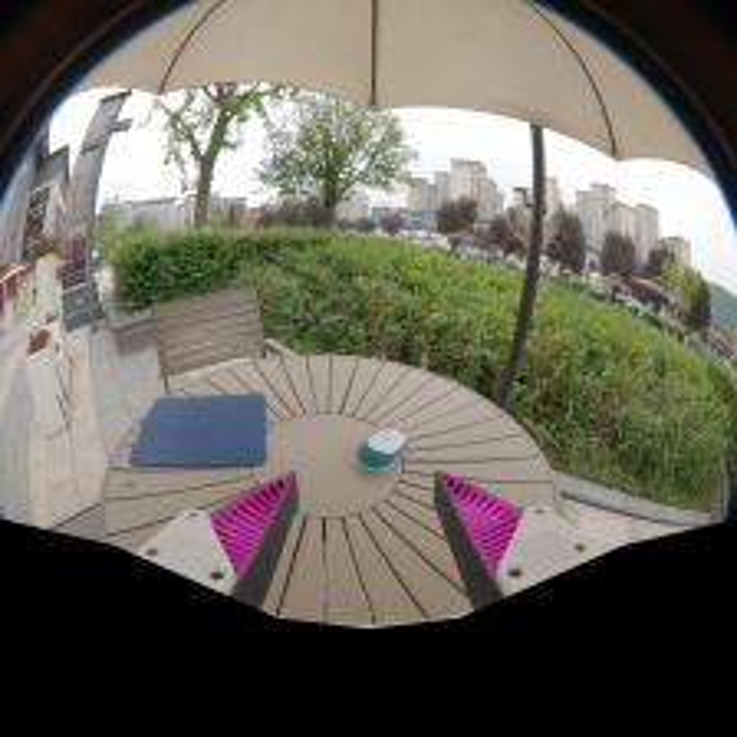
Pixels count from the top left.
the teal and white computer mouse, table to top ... 3.0 cm.
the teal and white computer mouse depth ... 41.6 cm.
